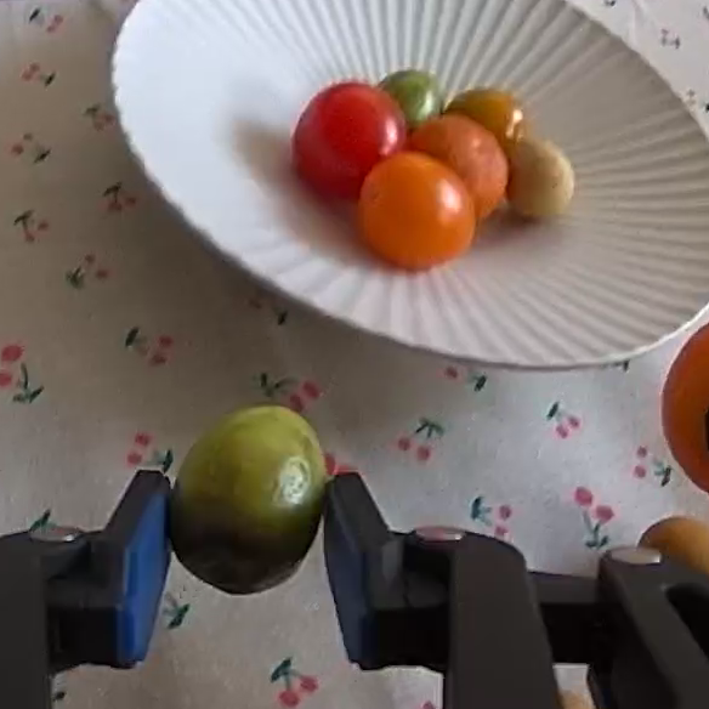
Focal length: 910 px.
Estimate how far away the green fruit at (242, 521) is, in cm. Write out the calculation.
True span ≈ 3.2 cm
Edges: (228, 592), (266, 404)
Span in the image = √((266 - 228)² + (592 - 404)²) = 192 px
Distance = focal length · true span / span in the image = 910 · 3.2 / 192 = 15.2 cm
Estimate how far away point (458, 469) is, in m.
0.246
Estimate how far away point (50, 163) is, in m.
0.295
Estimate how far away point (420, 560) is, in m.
0.107
